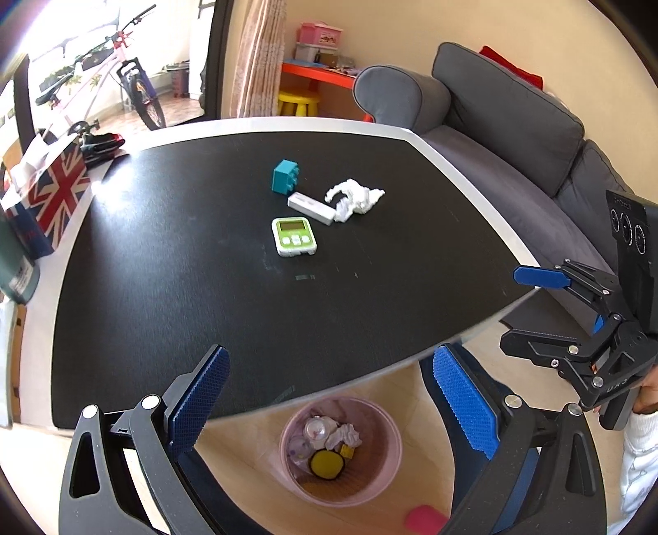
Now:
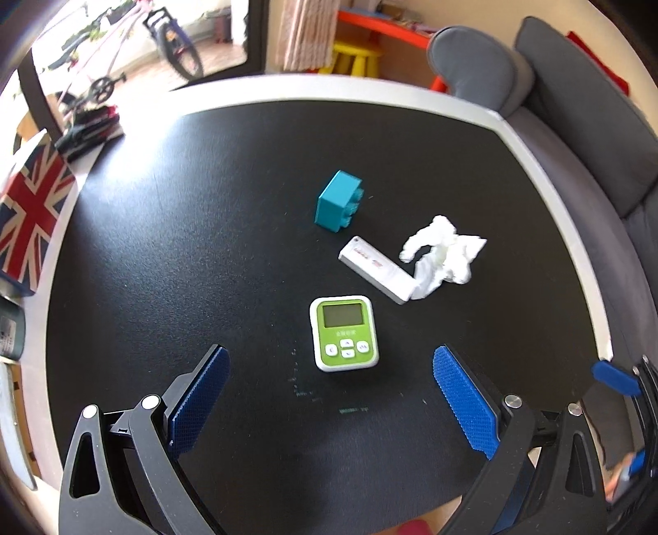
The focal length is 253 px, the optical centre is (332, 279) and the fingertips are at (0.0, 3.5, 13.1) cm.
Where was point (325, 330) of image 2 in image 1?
[281, 232]
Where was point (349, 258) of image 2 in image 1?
[293, 202]
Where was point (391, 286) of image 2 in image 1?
[320, 213]
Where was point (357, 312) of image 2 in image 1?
[301, 224]
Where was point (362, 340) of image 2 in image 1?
[305, 236]
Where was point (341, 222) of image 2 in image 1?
[287, 187]
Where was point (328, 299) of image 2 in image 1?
[282, 219]
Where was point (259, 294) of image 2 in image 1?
[239, 222]
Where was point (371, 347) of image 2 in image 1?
[311, 239]
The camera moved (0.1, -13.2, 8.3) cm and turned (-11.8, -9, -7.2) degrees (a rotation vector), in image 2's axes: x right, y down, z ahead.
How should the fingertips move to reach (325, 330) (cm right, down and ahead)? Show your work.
In image 1: (281, 232)
Lens distortion: small
Corrected for the turn = (281, 232) rotated by (11.8, 9, 7.2) degrees = (329, 173)
Shift in y = 173 − 330 = -157 px
Pixels from centre = 173 − 279 = -106 px
Depth = (focal length × move down − pixels from centre × move ahead) / shift = (253 × (-13.2) − (-106) × 8.3) / (-157) = (-3339.6 − (-879.8)) / (-157) = -2459.8 / (-157) = 15.7 cm
Right of the camera = (x − centre x) × depth / focal length = (325 − 332) × 15.7 / 253 = -0.4 cm
Down from the camera = (y − centre y) × depth / focal length = (330 − 279) × 15.7 / 253 = 3.2 cm
From the fingertips = (right, down, depth) − fingertips = (-0.4, 3.2, 15.7) − (0.0, 3.5, 13.1) = (-0.4, -0.3, 2.6) cm
Between the fingers? no
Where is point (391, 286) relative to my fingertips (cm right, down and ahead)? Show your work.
In image 1: (320, 213)
Lens distortion: small
Corrected for the turn = (320, 213) rotated by (11.8, 9, 7.2) degrees = (373, 154)
Shift in y = 154 − 286 = -132 px
Pixels from centre = 154 − 279 = -125 px
Depth = (focal length × move down − pixels from centre × move ahead) / shift = (253 × (-13.2) − (-125) × 8.3) / (-132) = (-3339.6 − (-1037.5)) / (-132) = -2302.1 / (-132) = 17.4 cm
Right of the camera = (x − centre x) × depth / focal length = (391 − 332) × 17.4 / 253 = 4.1 cm
Down from the camera = (y − centre y) × depth / focal length = (286 − 279) × 17.4 / 253 = 0.5 cm
From the fingertips = (right, down, depth) − fingertips = (4.1, 0.5, 17.4) − (0.0, 3.5, 13.1) = (4.1, -3.0, 4.3) cm
Between the fingers? no
